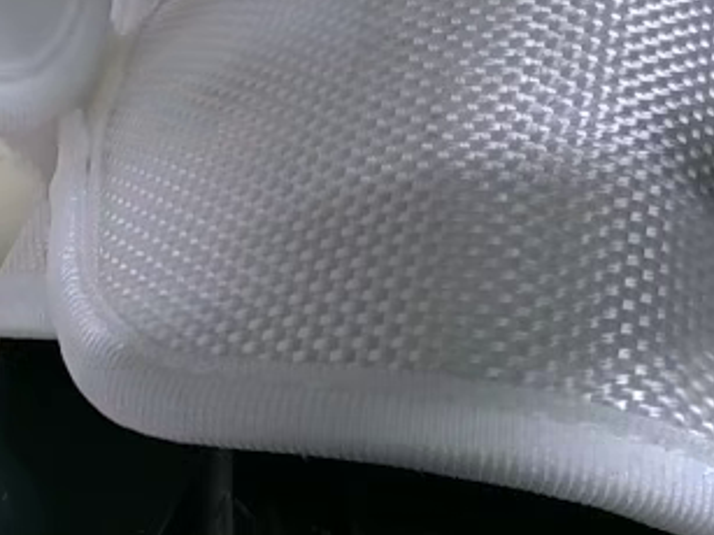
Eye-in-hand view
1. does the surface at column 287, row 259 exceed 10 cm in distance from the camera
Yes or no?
No
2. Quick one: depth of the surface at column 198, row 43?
Estimated at 8.8 cm.
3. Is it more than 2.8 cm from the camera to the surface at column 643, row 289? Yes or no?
Yes
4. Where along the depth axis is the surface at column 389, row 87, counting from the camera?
Around 7.5 cm.
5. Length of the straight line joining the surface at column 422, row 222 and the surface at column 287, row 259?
Approximately 1.0 cm.
